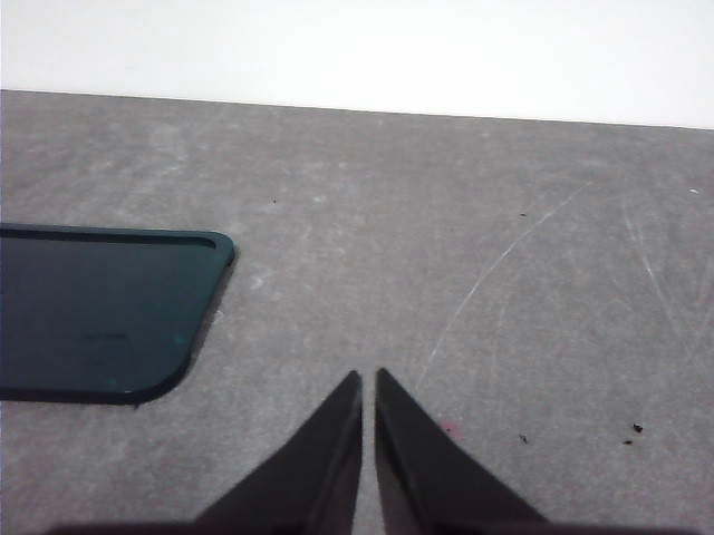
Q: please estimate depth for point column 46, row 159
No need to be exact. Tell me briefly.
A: 50 centimeters from the camera.
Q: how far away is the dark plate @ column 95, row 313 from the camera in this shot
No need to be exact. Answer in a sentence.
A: It's 31 centimeters away.
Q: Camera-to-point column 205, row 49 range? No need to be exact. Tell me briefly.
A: Looks like 65 centimeters.
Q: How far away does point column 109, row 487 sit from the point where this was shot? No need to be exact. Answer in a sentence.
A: It's 22 centimeters away.
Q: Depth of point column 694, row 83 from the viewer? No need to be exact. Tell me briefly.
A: 65 centimeters from the camera.
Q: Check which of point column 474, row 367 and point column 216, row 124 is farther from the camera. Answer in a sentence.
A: Point column 216, row 124 is deeper.
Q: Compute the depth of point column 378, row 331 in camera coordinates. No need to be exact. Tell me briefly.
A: Maybe 31 centimeters.
